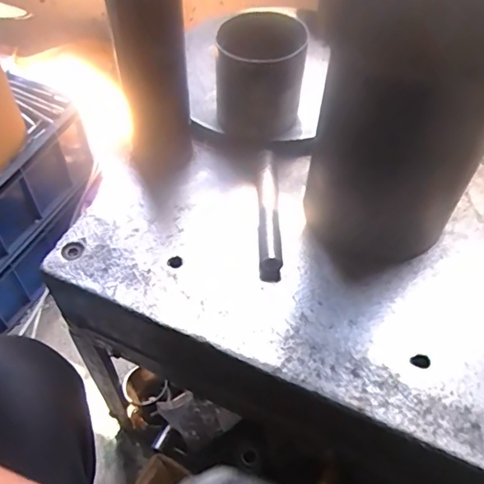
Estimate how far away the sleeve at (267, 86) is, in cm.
52.0
